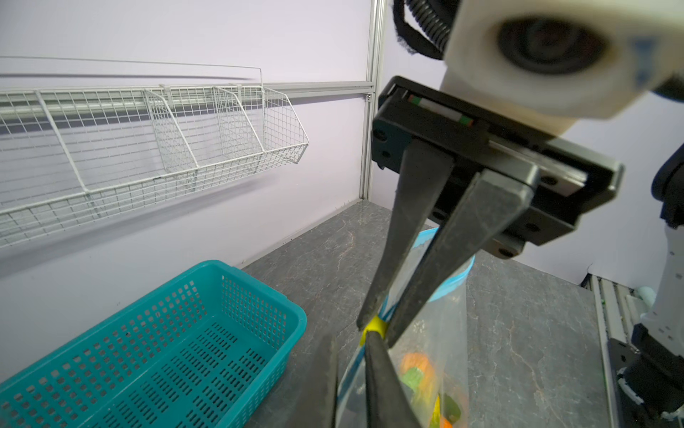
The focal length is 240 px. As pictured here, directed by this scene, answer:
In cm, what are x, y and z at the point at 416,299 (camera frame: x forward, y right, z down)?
(9.7, 2.8, 3.4)

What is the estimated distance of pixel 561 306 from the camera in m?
0.55

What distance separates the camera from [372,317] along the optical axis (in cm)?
10.3

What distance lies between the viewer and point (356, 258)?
661 mm

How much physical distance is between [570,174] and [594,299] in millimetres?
725

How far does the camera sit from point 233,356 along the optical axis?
1.386 ft

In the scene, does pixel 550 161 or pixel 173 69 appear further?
pixel 173 69

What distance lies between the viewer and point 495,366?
0.43 m

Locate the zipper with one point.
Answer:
(455,279)

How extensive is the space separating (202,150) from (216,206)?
12.7 centimetres

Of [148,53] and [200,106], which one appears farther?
[200,106]

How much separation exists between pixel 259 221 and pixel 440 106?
62.7cm

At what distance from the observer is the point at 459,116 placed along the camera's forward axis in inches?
4.19

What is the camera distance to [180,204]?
0.50 meters

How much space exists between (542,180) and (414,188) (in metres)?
0.05

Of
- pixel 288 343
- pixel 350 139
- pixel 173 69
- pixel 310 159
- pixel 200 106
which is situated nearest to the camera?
pixel 288 343

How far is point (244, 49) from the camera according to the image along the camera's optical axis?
0.49 m

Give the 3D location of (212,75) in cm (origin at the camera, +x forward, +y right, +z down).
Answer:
(45.7, -25.4, -24.0)
